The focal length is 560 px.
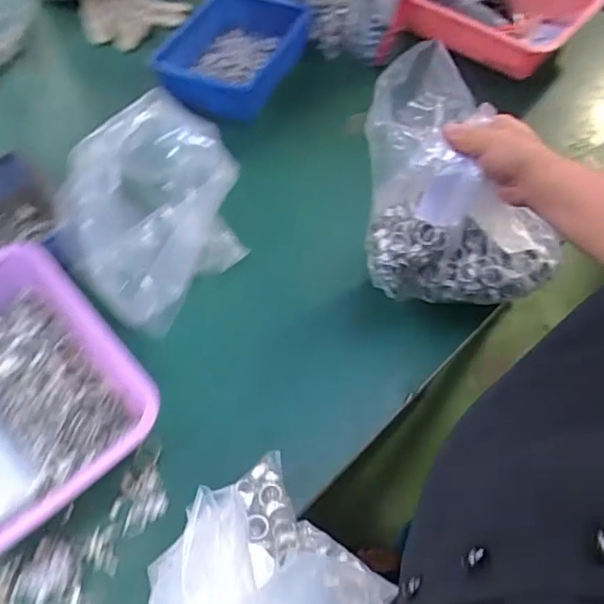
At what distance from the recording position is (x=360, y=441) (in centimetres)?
76.2

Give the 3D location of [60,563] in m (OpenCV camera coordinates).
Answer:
(-0.230, 0.250, 0.537)

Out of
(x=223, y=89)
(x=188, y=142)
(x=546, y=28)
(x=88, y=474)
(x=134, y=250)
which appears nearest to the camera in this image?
(x=88, y=474)

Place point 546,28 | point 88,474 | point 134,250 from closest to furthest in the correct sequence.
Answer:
point 88,474
point 134,250
point 546,28

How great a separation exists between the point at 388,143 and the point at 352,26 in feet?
1.615

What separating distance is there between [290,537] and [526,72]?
2.747ft

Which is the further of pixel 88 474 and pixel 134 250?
pixel 134 250

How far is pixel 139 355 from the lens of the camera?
0.694 metres

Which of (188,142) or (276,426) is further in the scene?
(276,426)

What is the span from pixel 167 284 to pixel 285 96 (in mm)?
455

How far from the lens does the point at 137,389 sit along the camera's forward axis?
0.549 m

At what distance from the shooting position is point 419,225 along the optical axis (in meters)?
0.589

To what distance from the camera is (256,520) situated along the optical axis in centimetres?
45.6

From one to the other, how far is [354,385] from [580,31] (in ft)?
2.322

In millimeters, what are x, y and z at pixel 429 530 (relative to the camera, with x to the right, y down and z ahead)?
(54, 98, 239)

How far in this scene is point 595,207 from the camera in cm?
51.6

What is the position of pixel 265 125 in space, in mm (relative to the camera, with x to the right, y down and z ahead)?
(-59, -283, 896)

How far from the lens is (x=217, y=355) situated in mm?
702

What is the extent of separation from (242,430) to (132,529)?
0.218 m

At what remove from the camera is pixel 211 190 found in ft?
2.185

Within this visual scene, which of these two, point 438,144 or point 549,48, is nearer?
point 438,144

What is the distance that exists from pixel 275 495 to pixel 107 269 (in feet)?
1.112

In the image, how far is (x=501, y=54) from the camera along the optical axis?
90.0 centimetres
